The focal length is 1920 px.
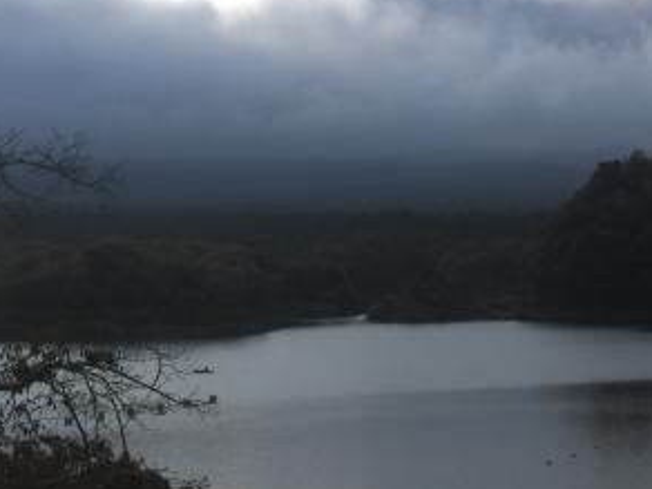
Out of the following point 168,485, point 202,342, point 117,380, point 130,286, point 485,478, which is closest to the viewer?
point 117,380

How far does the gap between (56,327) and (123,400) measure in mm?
5361

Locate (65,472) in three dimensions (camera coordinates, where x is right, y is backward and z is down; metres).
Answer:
(-1.29, -9.51, 1.13)

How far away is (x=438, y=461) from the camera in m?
43.0

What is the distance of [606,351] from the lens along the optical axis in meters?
67.6

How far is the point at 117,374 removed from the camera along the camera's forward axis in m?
9.10

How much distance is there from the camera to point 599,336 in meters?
74.2

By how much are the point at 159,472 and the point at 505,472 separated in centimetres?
2927

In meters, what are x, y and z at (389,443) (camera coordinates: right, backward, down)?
(1.47, -44.91, 4.60)

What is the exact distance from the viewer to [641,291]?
79967 mm

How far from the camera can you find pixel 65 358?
30.4 ft

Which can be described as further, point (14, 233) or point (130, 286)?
point (130, 286)

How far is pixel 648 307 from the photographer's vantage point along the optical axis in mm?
80323

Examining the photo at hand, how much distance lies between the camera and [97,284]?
43.0 metres

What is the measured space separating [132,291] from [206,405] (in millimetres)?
39939

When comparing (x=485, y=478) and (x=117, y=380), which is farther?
(x=485, y=478)

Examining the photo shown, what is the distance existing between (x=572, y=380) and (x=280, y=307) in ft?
61.8

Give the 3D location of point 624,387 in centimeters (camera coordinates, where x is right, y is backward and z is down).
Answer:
(867, -5669, 415)

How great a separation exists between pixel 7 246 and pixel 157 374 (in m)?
16.8

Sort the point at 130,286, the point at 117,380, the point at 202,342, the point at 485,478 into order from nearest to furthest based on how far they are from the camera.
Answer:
the point at 117,380 → the point at 485,478 → the point at 130,286 → the point at 202,342

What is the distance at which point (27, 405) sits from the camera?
948 centimetres

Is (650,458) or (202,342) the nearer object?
(650,458)

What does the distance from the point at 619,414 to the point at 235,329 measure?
1979 cm
